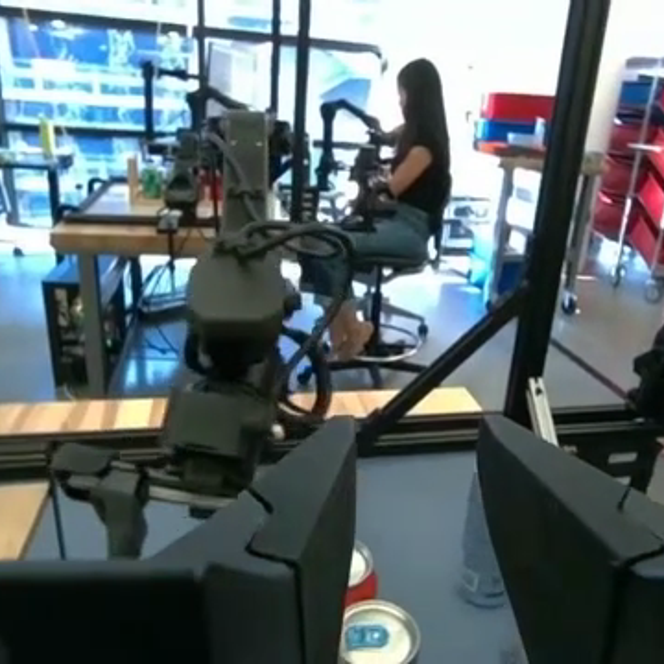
1. how far ahead of the gripper tips is the can near (382,635) along its axis
Measure in cm.
18.0 centimetres
2. What's the image-vertical offset of the can near (382,635) from the gripper's line in the wrist camera (cm)?
23.8 centimetres down
